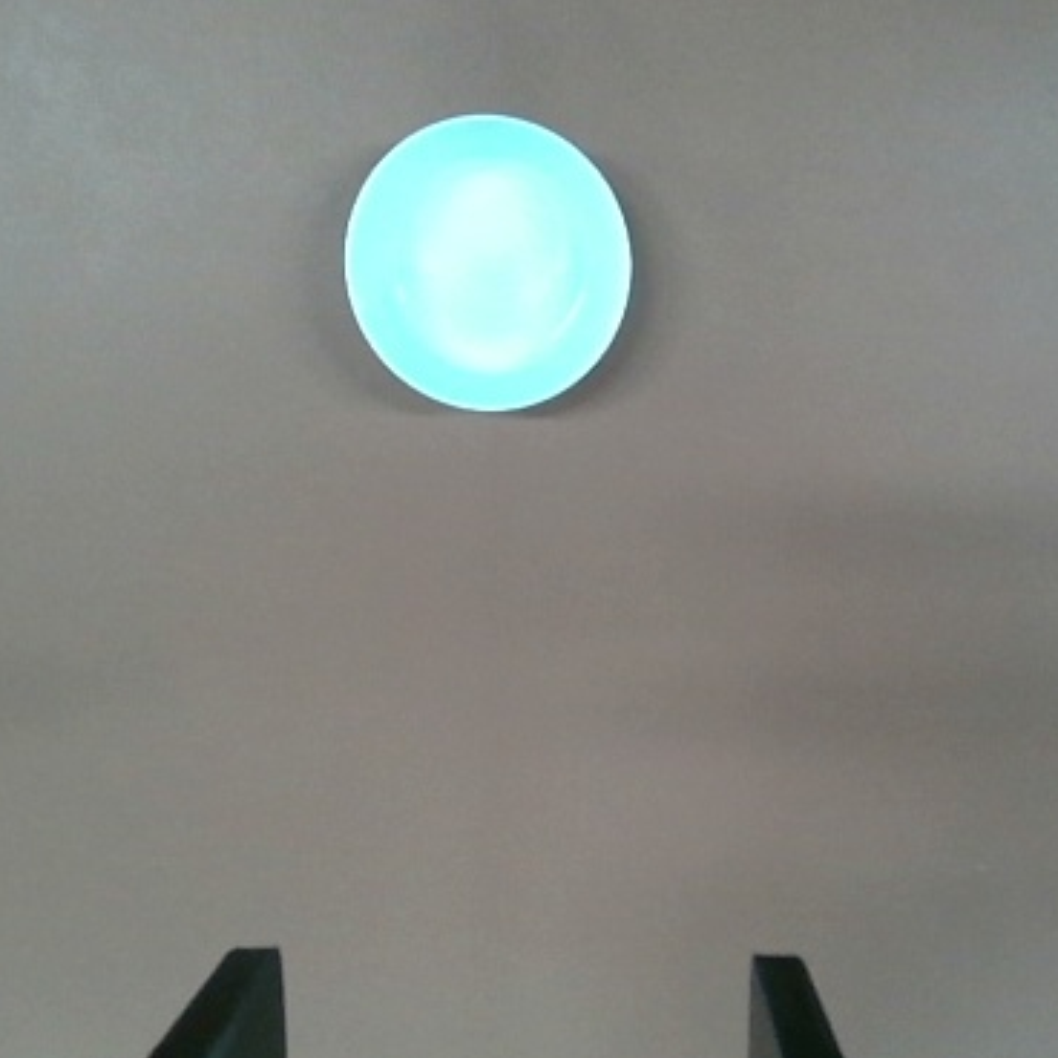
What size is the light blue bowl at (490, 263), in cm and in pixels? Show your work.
True span ≈ 12.2 cm
Opposite edges: (488, 116), (488, 409)
Apparent span = 409 - 116 = 293 px
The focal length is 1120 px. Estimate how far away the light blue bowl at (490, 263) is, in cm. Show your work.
Depth = focal length × true span / apparent span = 1120 × 12.2 / 293 = 46.6 cm
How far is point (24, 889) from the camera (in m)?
0.583
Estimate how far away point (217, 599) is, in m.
0.546
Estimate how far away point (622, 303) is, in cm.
48.0
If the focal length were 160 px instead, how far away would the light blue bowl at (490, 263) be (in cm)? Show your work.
Depth = focal length × true span / apparent span = 160 × 12.2 / 293 = 6.7 cm
